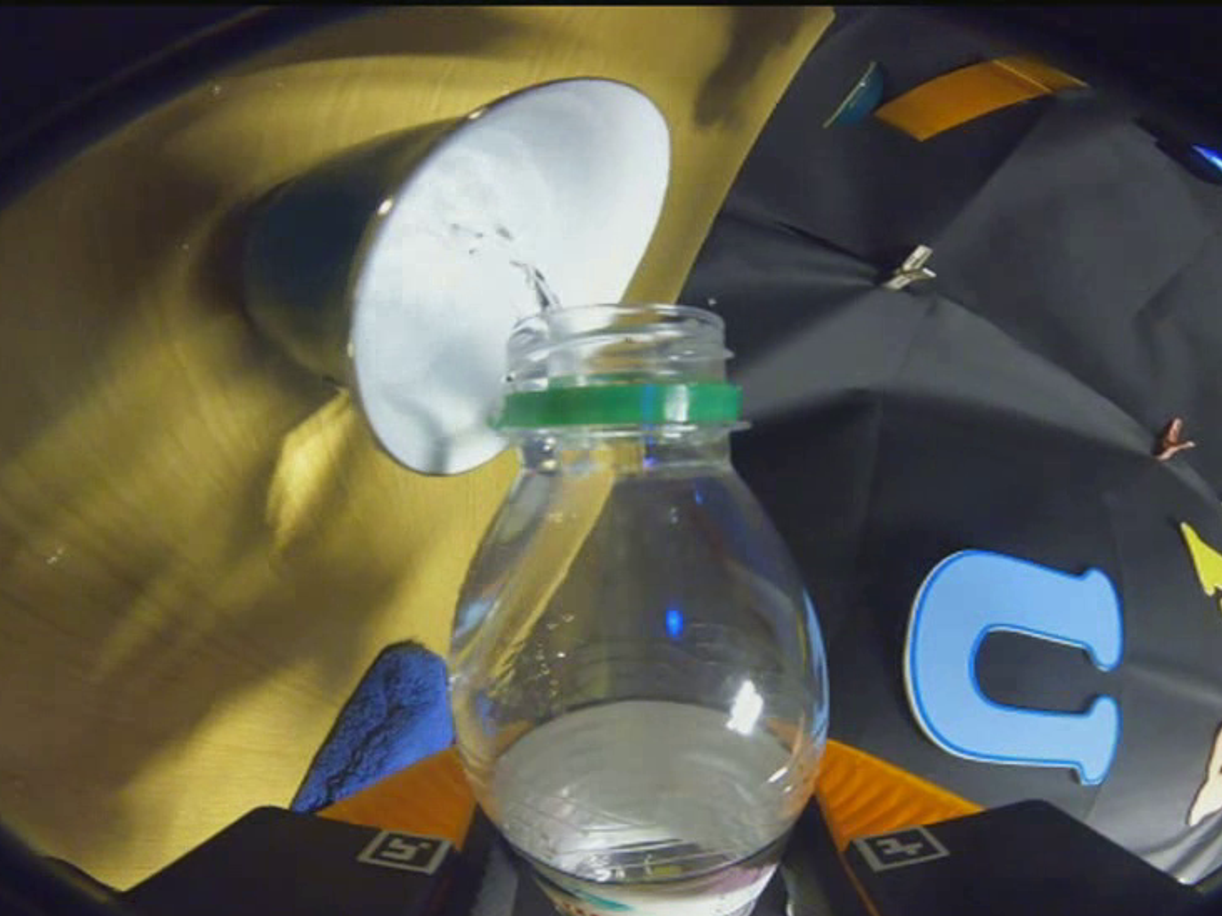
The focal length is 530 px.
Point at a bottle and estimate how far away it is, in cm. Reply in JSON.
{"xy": [638, 673], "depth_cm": 7.3}
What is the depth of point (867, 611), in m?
0.459
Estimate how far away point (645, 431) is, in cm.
7.3
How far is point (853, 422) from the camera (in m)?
0.471
